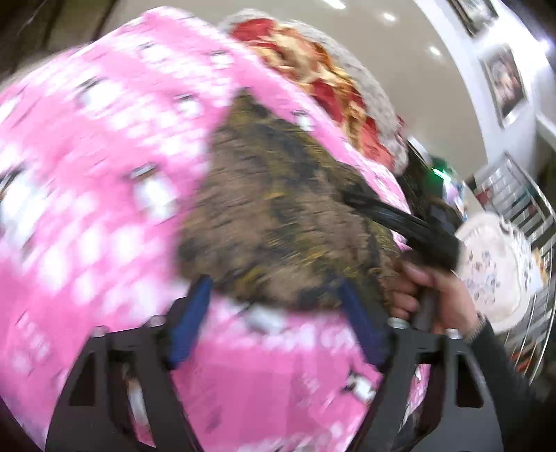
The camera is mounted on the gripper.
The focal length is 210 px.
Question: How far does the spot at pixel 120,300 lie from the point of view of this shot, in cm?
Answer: 9.6

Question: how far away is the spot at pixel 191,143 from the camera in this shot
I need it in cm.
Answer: 19.9

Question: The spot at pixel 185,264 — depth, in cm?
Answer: 13.8

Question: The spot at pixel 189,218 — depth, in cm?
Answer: 15.7

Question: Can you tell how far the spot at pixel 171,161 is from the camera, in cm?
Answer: 17.1

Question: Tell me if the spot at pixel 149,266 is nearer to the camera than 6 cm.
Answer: Nope.

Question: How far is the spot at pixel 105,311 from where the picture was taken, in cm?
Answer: 8.6

